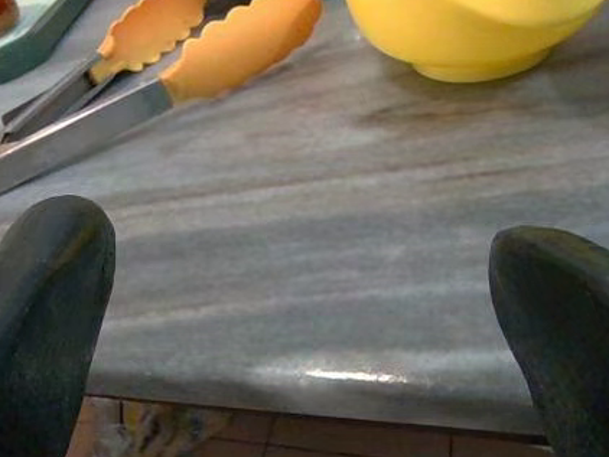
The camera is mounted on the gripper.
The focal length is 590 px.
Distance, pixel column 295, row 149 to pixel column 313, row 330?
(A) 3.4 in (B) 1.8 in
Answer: (A)
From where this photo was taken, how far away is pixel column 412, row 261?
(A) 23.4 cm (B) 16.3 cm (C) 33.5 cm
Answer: (B)
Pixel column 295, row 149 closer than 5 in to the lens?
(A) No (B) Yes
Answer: (A)
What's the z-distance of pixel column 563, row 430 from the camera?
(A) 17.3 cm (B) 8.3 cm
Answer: (B)
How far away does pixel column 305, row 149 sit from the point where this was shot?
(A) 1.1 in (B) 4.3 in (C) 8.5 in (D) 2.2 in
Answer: (C)
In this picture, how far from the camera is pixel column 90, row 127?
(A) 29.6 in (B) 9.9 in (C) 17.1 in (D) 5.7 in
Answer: (B)
